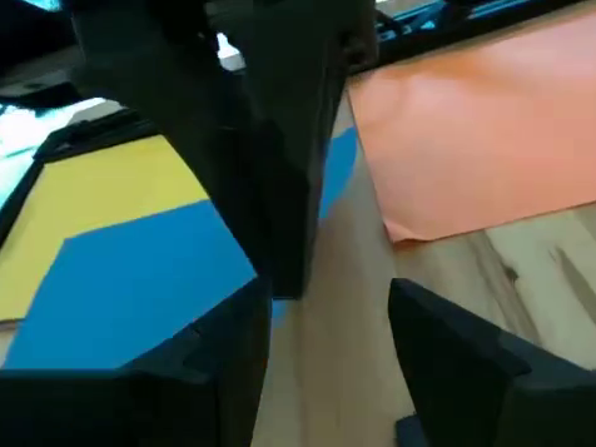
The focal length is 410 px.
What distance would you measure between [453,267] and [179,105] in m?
0.20

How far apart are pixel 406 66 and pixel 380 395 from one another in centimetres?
33.7

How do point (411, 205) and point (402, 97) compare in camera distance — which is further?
point (402, 97)

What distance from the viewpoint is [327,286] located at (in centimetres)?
26.7

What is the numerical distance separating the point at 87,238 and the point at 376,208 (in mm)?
275

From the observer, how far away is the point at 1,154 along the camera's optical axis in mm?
2949

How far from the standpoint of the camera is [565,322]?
0.670 feet

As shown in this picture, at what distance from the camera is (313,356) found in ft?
0.78

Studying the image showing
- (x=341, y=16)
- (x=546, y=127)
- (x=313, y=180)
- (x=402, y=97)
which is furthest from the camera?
(x=402, y=97)

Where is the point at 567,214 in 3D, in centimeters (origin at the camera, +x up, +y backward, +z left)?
(0.5, -24.6, -16.5)

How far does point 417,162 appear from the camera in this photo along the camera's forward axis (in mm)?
319

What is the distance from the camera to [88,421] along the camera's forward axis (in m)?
0.04

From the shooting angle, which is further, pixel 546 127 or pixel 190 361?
pixel 546 127

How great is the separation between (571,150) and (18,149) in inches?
137.18

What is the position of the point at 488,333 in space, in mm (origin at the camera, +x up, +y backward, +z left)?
(-19, -71, -34)

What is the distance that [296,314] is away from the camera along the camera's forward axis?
0.851 feet

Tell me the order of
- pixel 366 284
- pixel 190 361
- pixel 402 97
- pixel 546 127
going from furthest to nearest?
pixel 402 97 → pixel 546 127 → pixel 366 284 → pixel 190 361

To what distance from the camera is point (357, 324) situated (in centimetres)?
24.1

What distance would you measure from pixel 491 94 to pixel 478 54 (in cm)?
7.3

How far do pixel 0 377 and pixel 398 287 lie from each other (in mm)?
82

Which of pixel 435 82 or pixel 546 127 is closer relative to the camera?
pixel 546 127

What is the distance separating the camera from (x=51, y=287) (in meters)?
0.35

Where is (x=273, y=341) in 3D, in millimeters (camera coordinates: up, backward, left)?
(-24, -84, 5)
